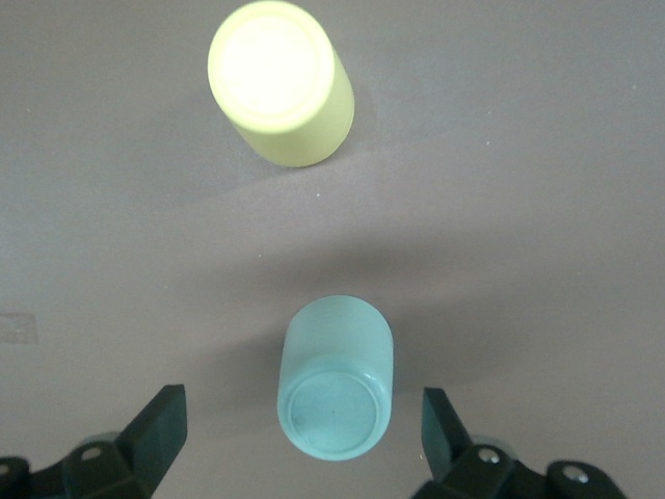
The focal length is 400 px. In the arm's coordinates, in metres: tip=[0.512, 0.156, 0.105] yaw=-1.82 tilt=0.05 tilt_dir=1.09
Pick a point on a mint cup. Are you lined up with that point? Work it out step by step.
Mint cup: pixel (335, 390)
Where the gripper would land: (314, 372)
Gap right in the picture ≈ 0.009 m
Gap up in the picture ≈ -0.009 m
Picture right, in the arm's axes = (cos(yaw), sin(yaw)) = (cos(-1.82), sin(-1.82)) = (-0.247, -0.969)
Picture up, in the arm's axes = (-sin(yaw), cos(yaw)) = (0.969, -0.247)
Move = gap right * picture right + gap up * picture up = 0.009 * (-0.247, -0.969) + (-0.009) * (0.969, -0.247) = (-0.011, -0.006) m
Goal = tip + move = (0.512, 0.156) + (-0.011, -0.006) = (0.501, 0.150) m
Length of the move = sqrt((-0.011)^2 + (-0.006)^2) = 0.013 m
Lined up (within 0.02 m)? 0.013 < 0.02, so yes
